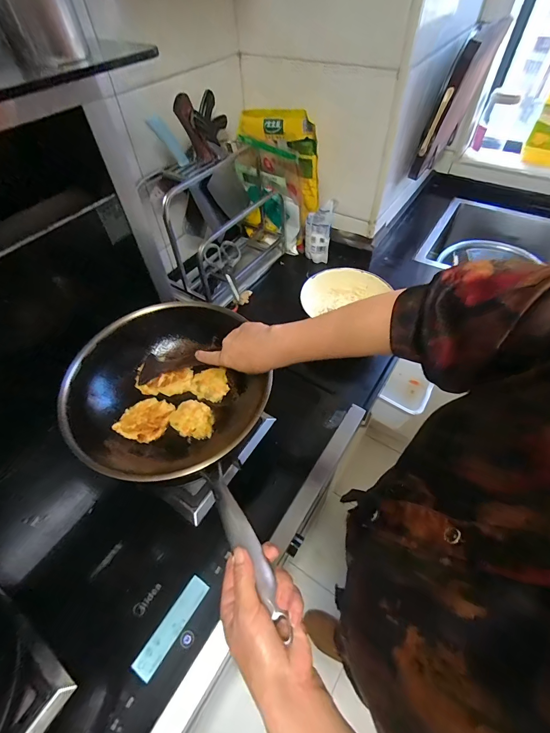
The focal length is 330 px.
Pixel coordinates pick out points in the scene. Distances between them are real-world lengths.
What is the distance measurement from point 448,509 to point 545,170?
1.29 m

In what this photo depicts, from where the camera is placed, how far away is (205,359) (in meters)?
0.53

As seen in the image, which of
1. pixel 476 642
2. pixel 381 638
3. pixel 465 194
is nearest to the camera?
pixel 476 642

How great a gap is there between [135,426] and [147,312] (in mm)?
212

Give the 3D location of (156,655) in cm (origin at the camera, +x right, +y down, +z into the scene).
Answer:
(-15.8, 38.3, 43.8)

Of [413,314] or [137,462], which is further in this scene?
[137,462]

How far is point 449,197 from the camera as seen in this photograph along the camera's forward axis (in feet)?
3.75

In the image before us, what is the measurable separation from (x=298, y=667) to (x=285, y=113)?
95.1cm

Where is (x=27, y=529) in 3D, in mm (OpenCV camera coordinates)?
(-415, 273, 553)

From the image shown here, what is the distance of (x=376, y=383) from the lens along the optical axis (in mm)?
806

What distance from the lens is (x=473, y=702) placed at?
193 mm

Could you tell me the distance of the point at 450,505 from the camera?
262 mm

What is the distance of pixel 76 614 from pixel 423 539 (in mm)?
530

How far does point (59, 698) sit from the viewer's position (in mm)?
406

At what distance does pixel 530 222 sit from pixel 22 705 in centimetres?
154.3

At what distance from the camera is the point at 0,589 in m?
0.47

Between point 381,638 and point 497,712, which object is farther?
point 381,638

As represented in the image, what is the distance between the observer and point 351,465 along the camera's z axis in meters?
1.39

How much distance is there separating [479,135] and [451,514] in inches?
50.14

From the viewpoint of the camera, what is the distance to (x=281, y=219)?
88.7 centimetres

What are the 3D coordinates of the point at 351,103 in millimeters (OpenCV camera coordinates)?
(177, -612, 768)

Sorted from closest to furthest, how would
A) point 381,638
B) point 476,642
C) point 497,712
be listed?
point 497,712 → point 476,642 → point 381,638

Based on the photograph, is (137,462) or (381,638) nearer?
(381,638)
